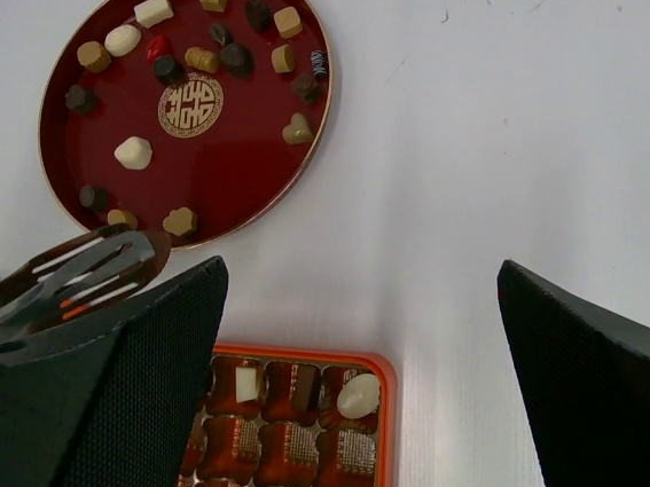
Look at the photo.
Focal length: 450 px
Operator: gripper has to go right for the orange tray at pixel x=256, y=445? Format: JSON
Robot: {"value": false}
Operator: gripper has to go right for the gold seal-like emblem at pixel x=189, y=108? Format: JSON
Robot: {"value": false}
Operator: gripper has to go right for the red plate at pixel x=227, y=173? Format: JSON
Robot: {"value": false}
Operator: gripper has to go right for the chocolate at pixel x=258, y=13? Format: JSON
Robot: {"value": false}
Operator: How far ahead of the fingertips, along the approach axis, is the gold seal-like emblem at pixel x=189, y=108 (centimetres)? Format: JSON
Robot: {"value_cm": 28.1}
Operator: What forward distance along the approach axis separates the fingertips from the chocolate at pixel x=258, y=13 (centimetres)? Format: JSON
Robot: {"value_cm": 35.2}
